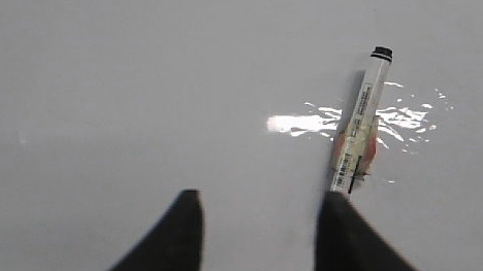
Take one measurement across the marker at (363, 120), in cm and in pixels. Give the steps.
Actual span ~ 1.9 cm
Opposite edges: (351, 117), (376, 124)
Span in the image = sqrt((376 - 351)**2 + (124 - 117)**2) = 26 px
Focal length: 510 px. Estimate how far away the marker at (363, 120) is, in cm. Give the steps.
Distance = focal length * actual span / span in the image = 510 * 1.9 / 26 = 37.3 cm
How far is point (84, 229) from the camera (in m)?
0.37
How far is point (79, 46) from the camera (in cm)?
38.1
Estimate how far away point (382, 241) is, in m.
0.09
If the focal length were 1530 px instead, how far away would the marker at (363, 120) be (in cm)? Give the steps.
Distance = focal length * actual span / span in the image = 1530 * 1.9 / 26 = 111.8 cm
